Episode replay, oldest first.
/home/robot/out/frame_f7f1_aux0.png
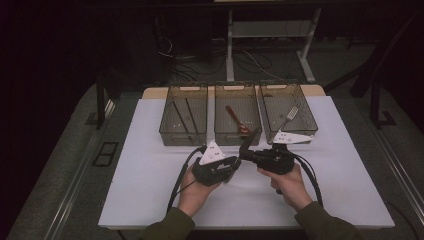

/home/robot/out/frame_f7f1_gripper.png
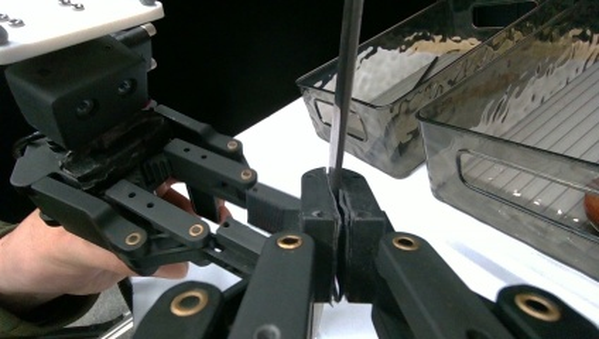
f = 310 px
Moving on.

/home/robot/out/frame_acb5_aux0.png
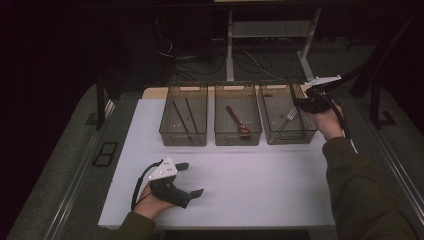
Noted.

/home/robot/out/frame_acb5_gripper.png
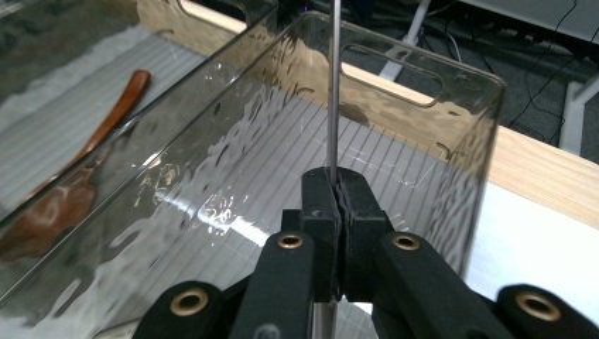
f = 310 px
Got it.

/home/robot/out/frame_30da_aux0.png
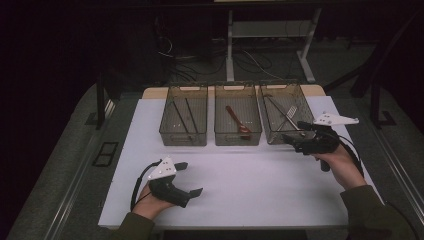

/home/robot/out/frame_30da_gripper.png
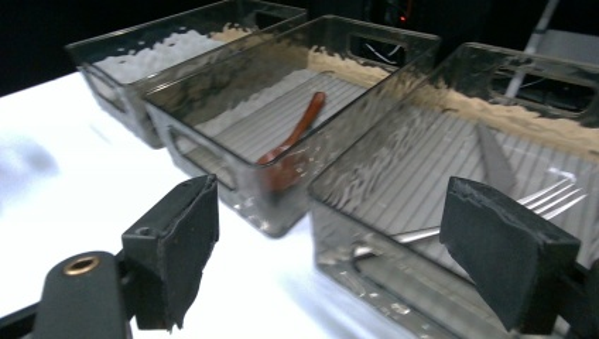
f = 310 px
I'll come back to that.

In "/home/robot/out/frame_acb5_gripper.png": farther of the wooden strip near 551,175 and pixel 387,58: the wooden strip near 551,175
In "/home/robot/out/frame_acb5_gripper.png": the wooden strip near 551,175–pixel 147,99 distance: 0.37 metres
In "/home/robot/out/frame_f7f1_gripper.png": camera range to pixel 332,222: 0.07 metres
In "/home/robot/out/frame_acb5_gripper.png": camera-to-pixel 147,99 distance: 0.28 metres
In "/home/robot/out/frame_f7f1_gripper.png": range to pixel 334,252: 0.08 metres
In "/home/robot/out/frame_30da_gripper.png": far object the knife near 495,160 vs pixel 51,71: pixel 51,71
